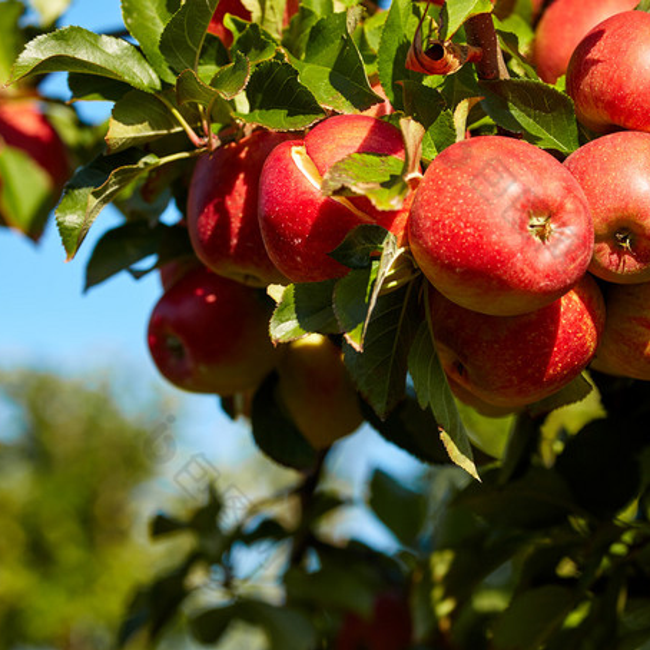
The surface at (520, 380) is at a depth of 59.1 centimeters.
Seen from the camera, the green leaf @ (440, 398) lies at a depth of 57.8 centimeters.
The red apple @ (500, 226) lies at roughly 53.6 centimeters from the camera.
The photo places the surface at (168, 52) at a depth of 64.7 centimeters.
